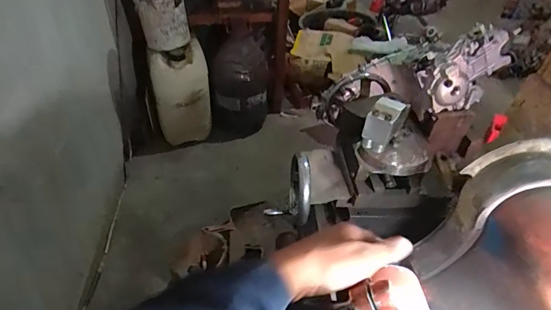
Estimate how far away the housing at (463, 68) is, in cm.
152.0
